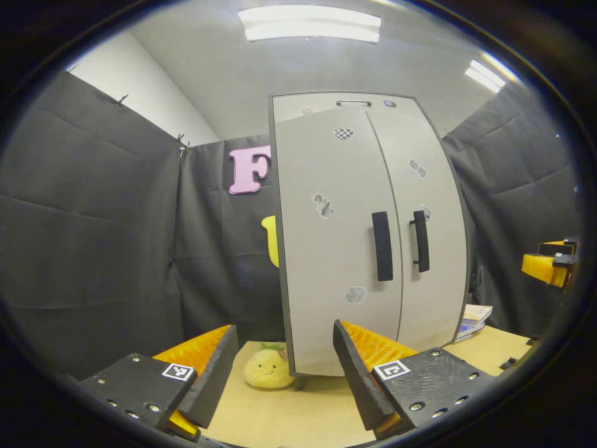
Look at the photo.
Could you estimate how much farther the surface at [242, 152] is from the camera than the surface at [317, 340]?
90.6 cm

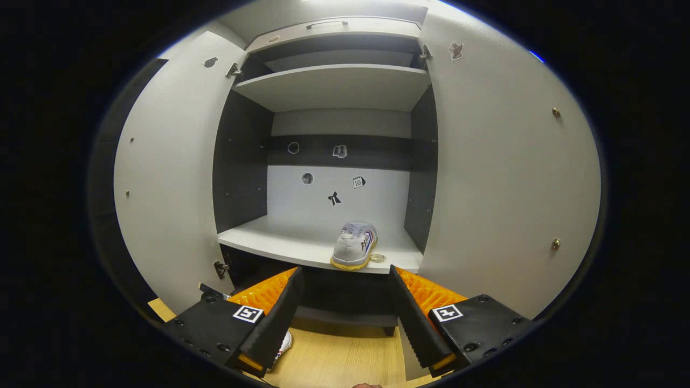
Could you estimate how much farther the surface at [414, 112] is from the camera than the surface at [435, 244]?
19.6 cm

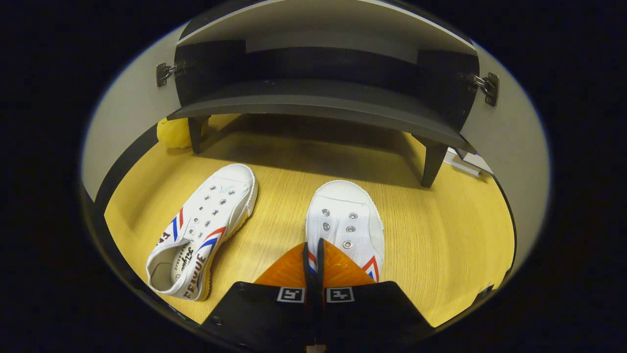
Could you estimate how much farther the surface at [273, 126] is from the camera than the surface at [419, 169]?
7.7 cm

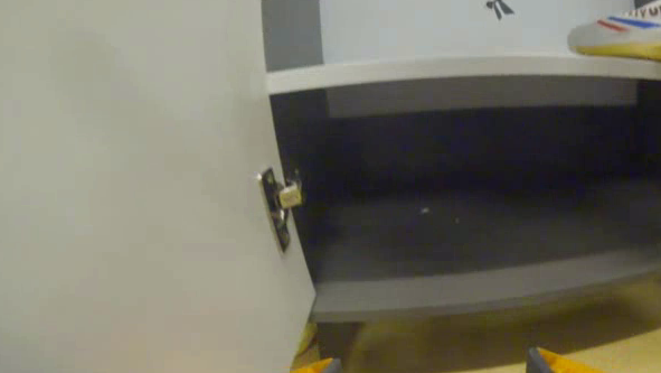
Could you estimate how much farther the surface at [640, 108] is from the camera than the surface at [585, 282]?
18.1 cm

